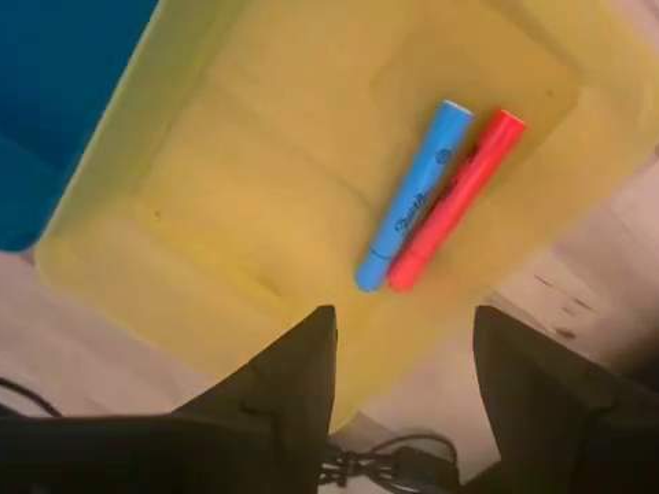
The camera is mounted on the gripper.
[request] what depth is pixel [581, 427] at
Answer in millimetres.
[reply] About 60 millimeters.
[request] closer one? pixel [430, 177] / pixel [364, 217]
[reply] Pixel [430, 177].
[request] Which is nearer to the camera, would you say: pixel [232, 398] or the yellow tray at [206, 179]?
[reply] Pixel [232, 398].
